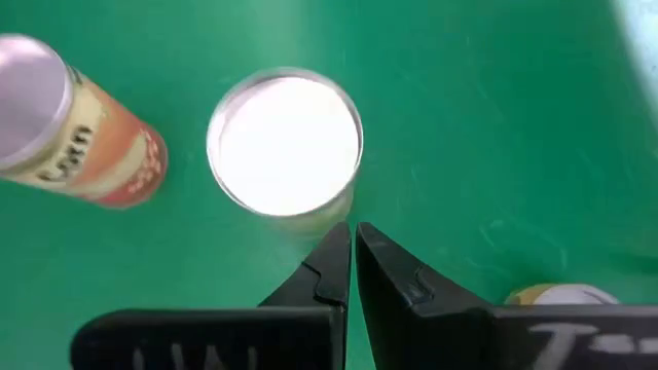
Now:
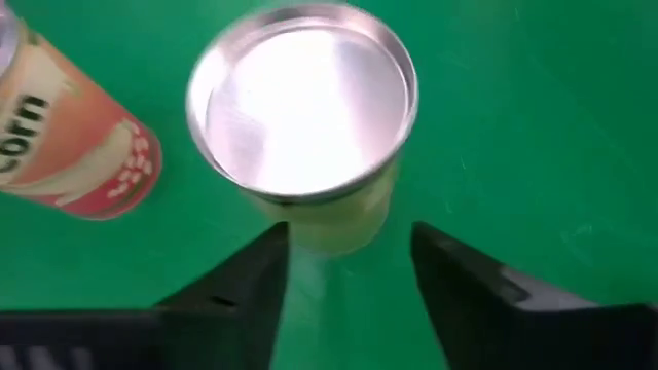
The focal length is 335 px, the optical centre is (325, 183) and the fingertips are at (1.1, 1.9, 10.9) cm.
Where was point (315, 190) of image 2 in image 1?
[296, 211]
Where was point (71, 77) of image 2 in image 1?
[105, 104]
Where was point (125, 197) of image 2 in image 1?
[141, 191]
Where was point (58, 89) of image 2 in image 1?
[97, 118]
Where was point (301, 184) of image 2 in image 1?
[287, 206]
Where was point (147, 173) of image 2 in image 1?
[157, 171]
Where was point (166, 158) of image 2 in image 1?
[170, 156]
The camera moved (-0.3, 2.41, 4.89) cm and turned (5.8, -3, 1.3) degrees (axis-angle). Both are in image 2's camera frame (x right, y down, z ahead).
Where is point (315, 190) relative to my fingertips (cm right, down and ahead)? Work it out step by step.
Match in image 1: (296, 211)
Lens distortion: small
With the camera's turn undone = (296, 211) rotated by (-5.8, 3, -1.3) degrees = (314, 246)
Shift in y = 246 − 190 = 56 px
Pixels from centre = 246 − 183 = 63 px
Depth = (focal length × move down − pixels from centre × move ahead) / shift = (335 × 2.41 − 63 × 4.89) / 56 = (807.35 − 308.07) / 56 = 499.28 / 56 = 8.9 cm
Right of the camera = (x − centre x) × depth / focal length = (315 − 325) × 8.9 / 335 = -0.3 cm
Down from the camera = (y − centre y) × depth / focal length = (190 − 183) × 8.9 / 335 = 0.2 cm
Offset = (right, down, depth) − fingertips = (-0.3, 0.2, 8.9) − (1.1, 1.9, 10.9) = (-1.4, -1.7, -2.0) cm
Between the fingers? no
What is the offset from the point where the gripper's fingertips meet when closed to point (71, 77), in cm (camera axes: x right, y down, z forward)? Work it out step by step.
Match in image 1: (105, 104)
Lens distortion: small
With the camera's turn undone = (105, 104) rotated by (-5.8, 3, -1.3) degrees = (132, 146)
Shift in y = 146 − 77 = 69 px
Pixels from centre = 146 − 183 = -37 px
Depth = (focal length × move down − pixels from centre × move ahead) / shift = (335 × 2.41 − (-37) × 4.89) / 69 = (807.35 − (-180.93)) / 69 = 988.28 / 69 = 14.3 cm
Right of the camera ≈ -11.0 cm
Down from the camera ≈ -4.6 cm
Offset = (right, down, depth) − fingertips = (-11.0, -4.6, 14.3) − (1.1, 1.9, 10.9) = (-12.1, -6.5, 3.4) cm
Between the fingers? no
